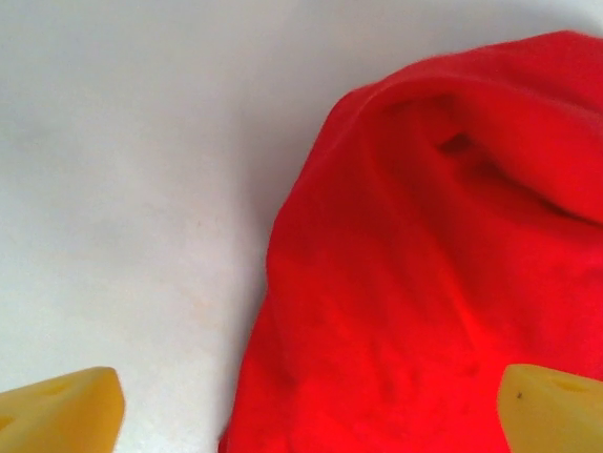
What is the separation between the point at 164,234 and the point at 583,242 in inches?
5.93

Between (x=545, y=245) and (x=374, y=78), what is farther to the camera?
(x=374, y=78)

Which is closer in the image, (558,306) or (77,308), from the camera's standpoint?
(558,306)

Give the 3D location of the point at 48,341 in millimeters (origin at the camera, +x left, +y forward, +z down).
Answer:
(94, 152, 43)

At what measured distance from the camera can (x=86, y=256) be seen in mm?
157

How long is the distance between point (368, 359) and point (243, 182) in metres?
0.09

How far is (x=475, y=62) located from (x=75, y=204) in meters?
0.15

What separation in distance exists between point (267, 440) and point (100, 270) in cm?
9.3

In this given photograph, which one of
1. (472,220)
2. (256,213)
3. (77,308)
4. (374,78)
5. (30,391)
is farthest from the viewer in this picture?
(374,78)

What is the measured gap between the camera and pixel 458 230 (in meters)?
0.13

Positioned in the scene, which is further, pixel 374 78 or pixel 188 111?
pixel 374 78

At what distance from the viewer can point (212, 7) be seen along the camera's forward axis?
0.17 meters

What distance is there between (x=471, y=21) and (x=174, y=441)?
0.25 m

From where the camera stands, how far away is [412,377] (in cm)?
14.9

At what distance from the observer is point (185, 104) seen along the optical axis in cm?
17.1

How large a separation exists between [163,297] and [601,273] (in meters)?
0.16

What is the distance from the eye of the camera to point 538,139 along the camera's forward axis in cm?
12.4

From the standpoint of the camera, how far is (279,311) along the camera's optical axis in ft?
0.50

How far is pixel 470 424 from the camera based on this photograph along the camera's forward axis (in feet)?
0.52

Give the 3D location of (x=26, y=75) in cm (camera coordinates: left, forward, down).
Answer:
(10.1, 15.1, -5.5)

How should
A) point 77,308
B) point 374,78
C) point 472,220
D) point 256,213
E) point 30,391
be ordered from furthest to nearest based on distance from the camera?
point 374,78 → point 256,213 → point 77,308 → point 472,220 → point 30,391

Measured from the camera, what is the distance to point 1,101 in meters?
0.15

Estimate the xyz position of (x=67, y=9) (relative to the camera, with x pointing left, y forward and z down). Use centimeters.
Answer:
(8.8, 15.6, -8.2)
